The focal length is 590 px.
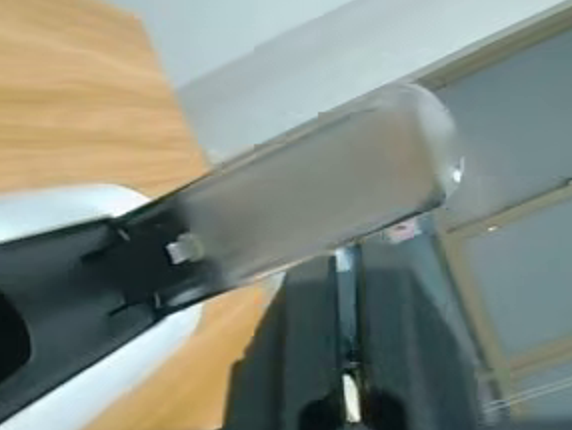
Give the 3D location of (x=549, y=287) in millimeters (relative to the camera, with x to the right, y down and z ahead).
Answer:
(983, 263, 2143)

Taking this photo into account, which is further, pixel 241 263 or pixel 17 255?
pixel 241 263

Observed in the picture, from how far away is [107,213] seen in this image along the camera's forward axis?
26.7 cm

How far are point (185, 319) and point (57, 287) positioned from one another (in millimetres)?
96

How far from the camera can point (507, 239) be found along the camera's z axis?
2.163m

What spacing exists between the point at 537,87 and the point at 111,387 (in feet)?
7.066

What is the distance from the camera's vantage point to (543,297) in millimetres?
2150

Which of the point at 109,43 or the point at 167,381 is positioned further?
the point at 109,43

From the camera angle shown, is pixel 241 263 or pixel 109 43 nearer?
pixel 241 263

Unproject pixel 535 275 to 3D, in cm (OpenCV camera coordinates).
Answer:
(92.9, 21.8, 215.0)

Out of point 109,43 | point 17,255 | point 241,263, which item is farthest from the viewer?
point 109,43

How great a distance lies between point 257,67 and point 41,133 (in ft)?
5.136

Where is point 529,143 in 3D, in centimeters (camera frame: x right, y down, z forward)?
(86.3, -25.5, 211.6)

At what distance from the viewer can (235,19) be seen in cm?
212.8

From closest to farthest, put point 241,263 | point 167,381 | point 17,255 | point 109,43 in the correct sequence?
point 17,255, point 241,263, point 167,381, point 109,43

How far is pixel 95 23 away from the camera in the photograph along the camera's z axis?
0.840 m

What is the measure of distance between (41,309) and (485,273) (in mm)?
2171

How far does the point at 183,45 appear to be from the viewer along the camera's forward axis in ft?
7.162

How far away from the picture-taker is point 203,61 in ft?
7.118

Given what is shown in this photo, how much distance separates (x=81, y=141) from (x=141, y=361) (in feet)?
1.588

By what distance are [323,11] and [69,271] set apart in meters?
1.968

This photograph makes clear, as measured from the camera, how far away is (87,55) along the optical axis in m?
0.779

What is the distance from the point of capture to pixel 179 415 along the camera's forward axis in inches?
24.52
